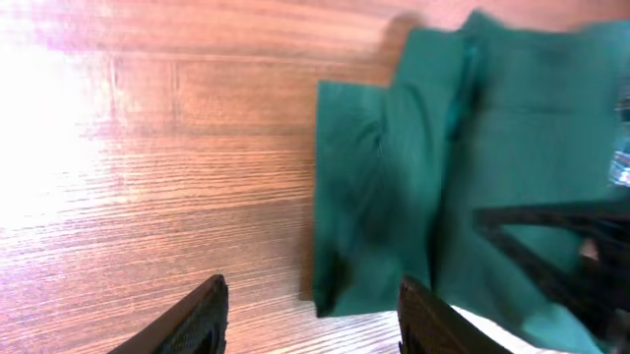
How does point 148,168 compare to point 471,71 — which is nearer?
point 148,168

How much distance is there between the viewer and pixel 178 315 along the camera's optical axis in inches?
2.68

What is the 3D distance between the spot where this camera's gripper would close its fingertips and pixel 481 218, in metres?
0.143

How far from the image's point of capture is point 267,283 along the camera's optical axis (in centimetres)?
25.5

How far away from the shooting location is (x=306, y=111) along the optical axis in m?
0.258

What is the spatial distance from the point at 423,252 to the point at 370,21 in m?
0.212

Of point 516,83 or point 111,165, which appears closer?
point 111,165

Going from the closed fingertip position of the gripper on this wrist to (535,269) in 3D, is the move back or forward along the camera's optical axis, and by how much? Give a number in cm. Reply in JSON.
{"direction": "forward", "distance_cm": 7.0}

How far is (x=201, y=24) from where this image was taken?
21.9cm

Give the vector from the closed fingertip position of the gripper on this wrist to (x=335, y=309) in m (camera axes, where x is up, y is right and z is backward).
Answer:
(-0.078, 0.017, -0.175)

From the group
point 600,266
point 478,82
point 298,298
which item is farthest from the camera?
point 478,82

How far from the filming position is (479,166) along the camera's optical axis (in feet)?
0.912

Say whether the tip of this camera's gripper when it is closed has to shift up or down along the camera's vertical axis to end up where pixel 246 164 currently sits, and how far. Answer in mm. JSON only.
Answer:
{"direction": "up", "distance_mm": 44}

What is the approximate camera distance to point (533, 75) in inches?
10.80

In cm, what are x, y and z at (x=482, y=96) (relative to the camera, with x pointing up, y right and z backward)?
(7.6, 15.7, -29.8)

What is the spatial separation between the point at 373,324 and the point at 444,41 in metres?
0.275

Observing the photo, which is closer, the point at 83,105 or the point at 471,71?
the point at 83,105

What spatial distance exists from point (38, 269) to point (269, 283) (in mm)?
149

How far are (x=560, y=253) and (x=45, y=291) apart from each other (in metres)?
0.304

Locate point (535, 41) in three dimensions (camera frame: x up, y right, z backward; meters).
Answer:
(0.123, 0.198, -0.284)

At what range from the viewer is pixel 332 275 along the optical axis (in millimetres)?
274

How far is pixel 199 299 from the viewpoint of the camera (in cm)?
7.5

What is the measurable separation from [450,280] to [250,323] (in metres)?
0.174

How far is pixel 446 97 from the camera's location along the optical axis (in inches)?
11.57

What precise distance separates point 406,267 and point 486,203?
89mm

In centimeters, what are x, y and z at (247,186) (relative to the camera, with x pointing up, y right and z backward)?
(-0.6, -5.2, -24.2)

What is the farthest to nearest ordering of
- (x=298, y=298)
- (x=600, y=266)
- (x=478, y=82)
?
(x=478, y=82)
(x=298, y=298)
(x=600, y=266)
